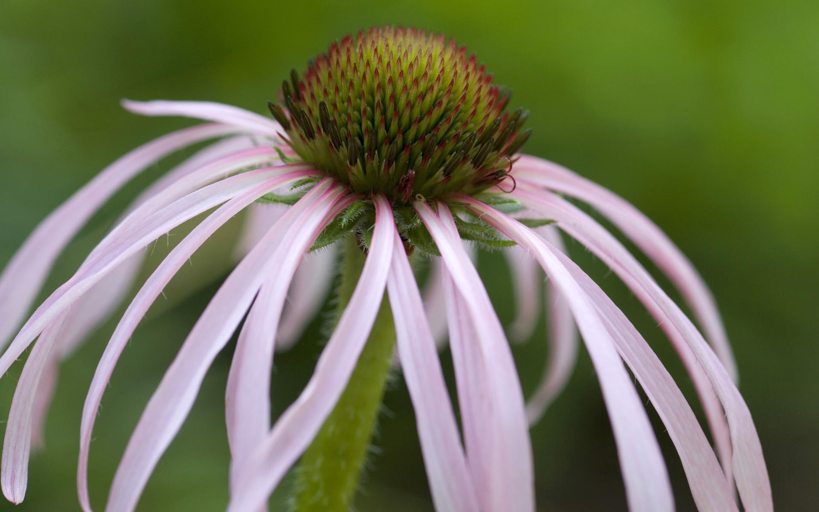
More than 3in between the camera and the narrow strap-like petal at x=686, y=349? yes
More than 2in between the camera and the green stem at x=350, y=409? yes
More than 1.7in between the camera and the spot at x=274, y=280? yes
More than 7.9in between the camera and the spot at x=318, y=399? no
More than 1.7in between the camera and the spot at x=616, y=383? yes
